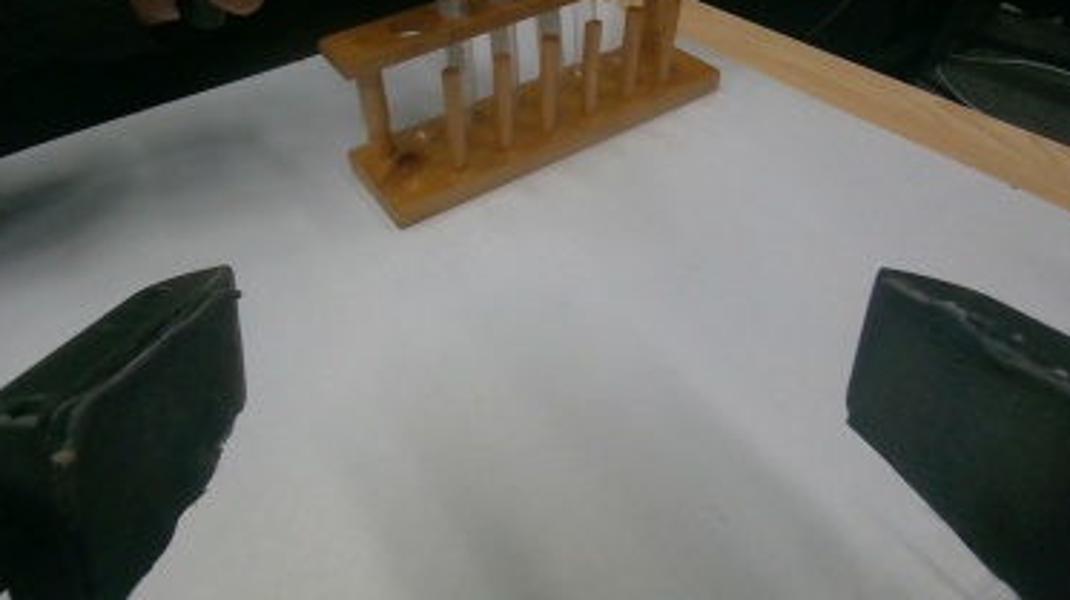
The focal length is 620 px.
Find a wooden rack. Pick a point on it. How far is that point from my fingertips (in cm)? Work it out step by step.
Where the fingertips would meet: pixel (530, 302), depth ≈ 11.2 cm
Wooden rack: pixel (552, 116), depth ≈ 35.9 cm
Forward = object depth - fingertip depth = 35.9 - 11.2 = 24.7 cm
Right of the fingertips ≈ 3.3 cm
Down from the fingertips ≈ -8.9 cm
Straight-line distance = √(forward² + right² + down²) = √(24.7² + 3.3² + (-8.9)²) = 26.5 cm
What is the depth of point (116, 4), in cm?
28.5
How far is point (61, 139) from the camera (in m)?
0.429
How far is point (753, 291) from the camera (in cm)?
29.1
